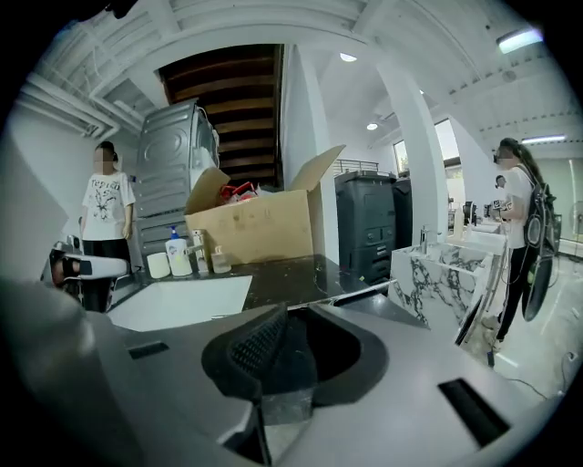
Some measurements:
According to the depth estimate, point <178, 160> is 26 inches from the camera.
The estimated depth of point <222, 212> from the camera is 20 inches.
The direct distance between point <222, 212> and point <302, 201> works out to 13 inches.
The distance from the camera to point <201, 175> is 19 inches.
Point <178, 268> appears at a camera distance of 18 inches.
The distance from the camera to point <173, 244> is 17 inches.
